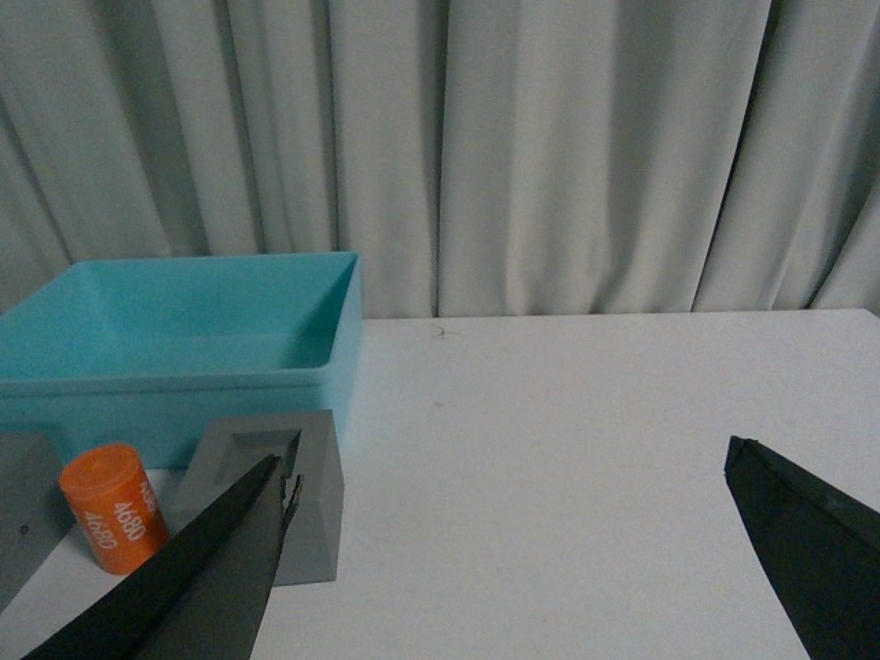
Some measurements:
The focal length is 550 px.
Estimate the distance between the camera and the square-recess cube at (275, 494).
9.6 centimetres.

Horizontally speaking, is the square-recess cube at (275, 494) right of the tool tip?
No.

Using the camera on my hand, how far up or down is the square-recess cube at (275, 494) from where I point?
0.2 centimetres down.

